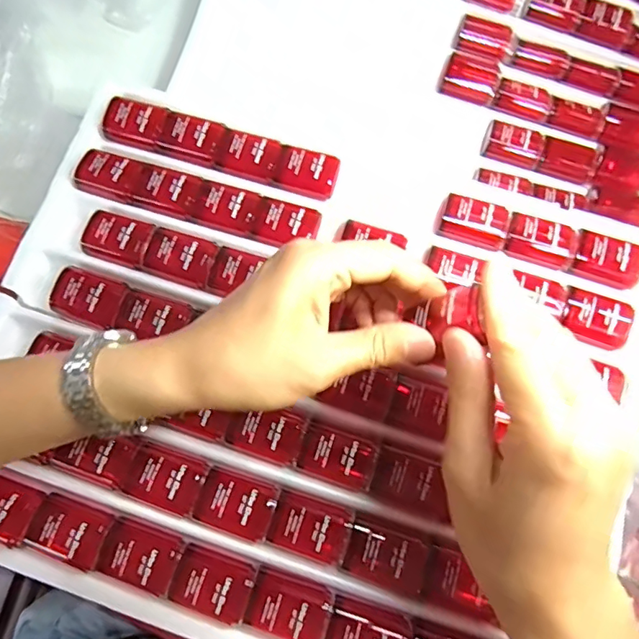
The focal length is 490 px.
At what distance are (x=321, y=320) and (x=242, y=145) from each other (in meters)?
0.170

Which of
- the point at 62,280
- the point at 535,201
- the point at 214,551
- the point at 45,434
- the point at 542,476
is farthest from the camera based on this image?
the point at 535,201

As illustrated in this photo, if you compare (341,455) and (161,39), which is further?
(161,39)

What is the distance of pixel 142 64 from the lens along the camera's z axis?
1.454ft

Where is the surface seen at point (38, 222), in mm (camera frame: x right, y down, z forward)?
(-184, -64, 321)

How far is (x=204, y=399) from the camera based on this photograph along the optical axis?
198mm

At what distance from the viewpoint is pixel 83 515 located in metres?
0.268

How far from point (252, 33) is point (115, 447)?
0.370 metres

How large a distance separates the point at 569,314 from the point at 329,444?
0.163 m

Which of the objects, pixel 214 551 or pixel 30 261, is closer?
pixel 214 551

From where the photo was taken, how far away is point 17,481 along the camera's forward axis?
27.7cm

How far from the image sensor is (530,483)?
0.162 meters

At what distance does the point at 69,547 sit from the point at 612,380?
317mm

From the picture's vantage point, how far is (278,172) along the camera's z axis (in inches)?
12.76

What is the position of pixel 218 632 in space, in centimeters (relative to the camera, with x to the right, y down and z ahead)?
(-6.0, 18.5, 29.0)

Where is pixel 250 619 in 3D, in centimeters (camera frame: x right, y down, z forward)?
(-3.6, 15.6, 25.5)

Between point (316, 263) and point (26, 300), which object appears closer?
point (316, 263)

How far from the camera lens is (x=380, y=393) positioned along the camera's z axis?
0.932 ft

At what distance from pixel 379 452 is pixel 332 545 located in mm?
55

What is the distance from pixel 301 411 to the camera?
0.277m

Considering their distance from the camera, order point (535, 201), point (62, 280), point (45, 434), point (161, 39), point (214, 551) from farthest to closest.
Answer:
point (161, 39)
point (535, 201)
point (62, 280)
point (214, 551)
point (45, 434)

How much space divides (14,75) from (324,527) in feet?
1.344

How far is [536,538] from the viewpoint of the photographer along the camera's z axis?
0.168 meters
